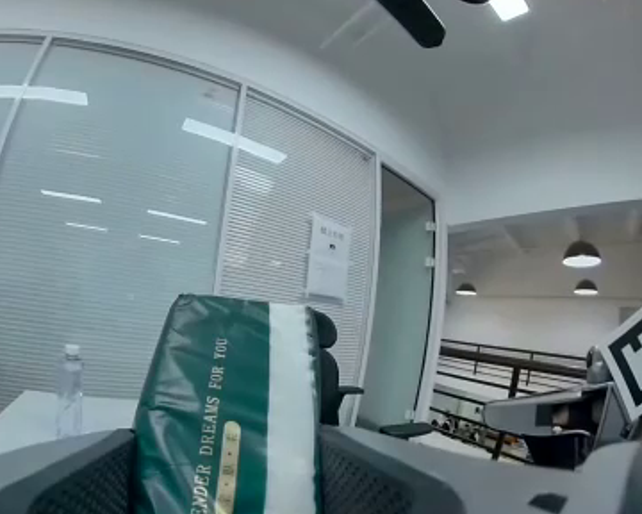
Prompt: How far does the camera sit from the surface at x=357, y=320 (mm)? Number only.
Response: 1784

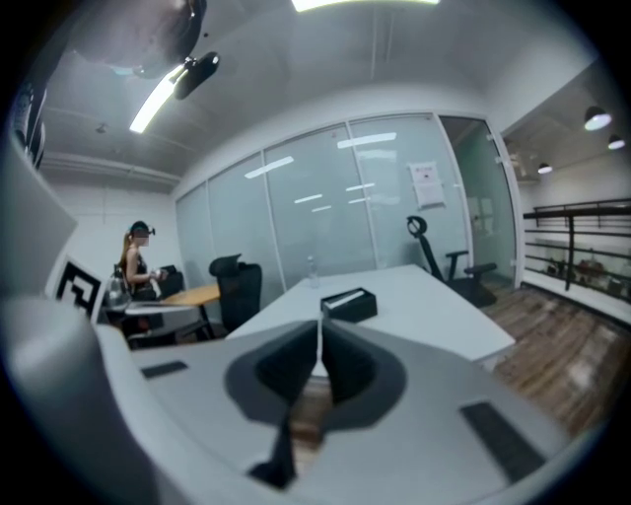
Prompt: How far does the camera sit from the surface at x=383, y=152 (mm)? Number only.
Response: 1345

